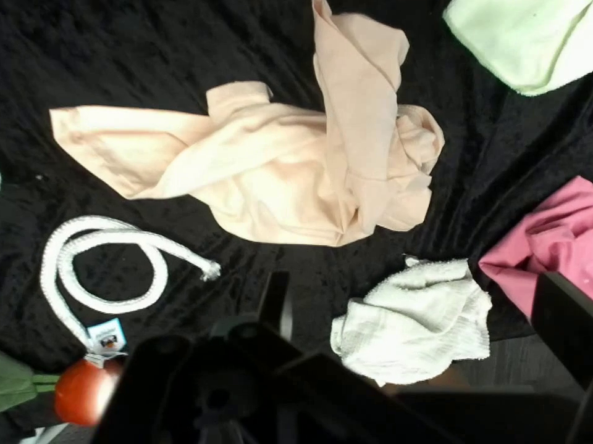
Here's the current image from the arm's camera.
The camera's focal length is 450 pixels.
the crumpled white cloth at (x=416, y=333) depth value (cm) ... 49
nearest pick (point (x=78, y=103), point (x=540, y=346)) ... point (x=78, y=103)
the crumpled white cloth at (x=416, y=333)–point (x=493, y=332) distance (cm) ... 15
